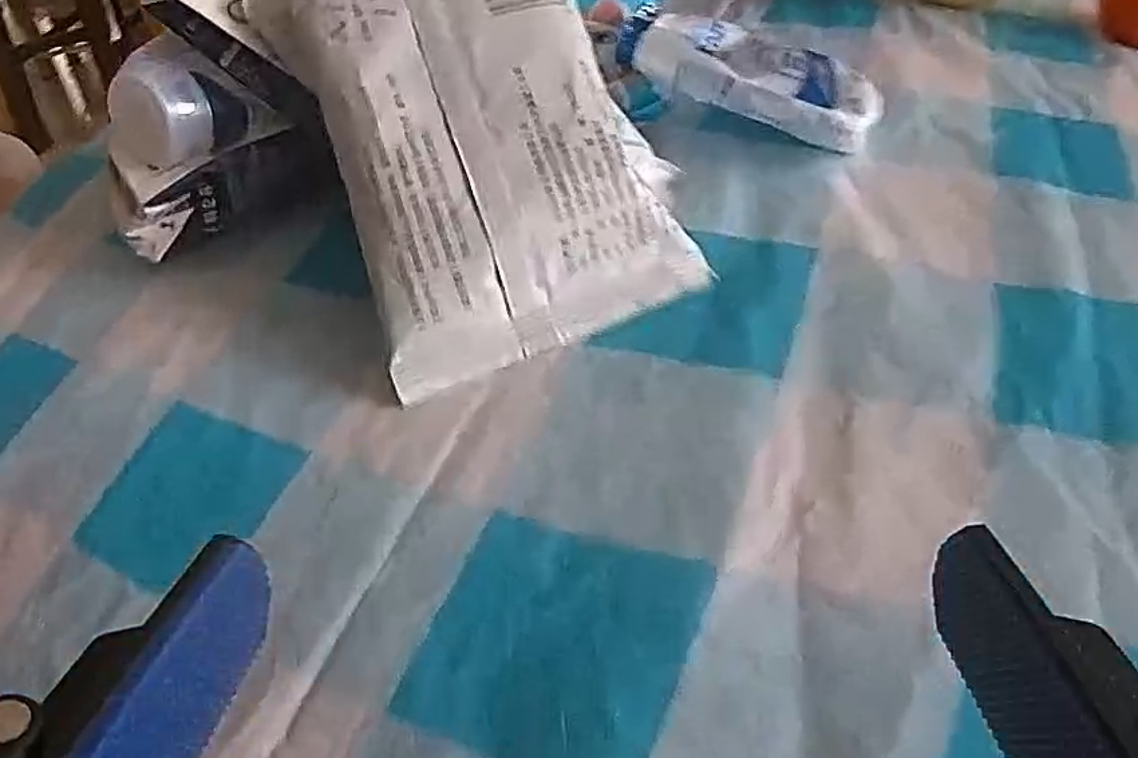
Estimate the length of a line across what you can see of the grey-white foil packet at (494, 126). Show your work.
Physical size: about 7.4 cm
Edges: (345, 184), (603, 85)
Size in the image = sqrt((603 - 345)^2 + (184 - 85)^2) = 276 px
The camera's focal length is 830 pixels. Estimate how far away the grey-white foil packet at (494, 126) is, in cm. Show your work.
Depth = focal length * physical size / size in the image = 830 * 7.4 / 276 = 22.3 cm
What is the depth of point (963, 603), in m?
0.097
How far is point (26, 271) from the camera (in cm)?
28.7
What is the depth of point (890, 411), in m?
0.194
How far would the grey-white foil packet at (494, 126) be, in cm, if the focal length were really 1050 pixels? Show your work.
Depth = focal length * physical size / size in the image = 1050 * 7.4 / 276 = 28.2 cm
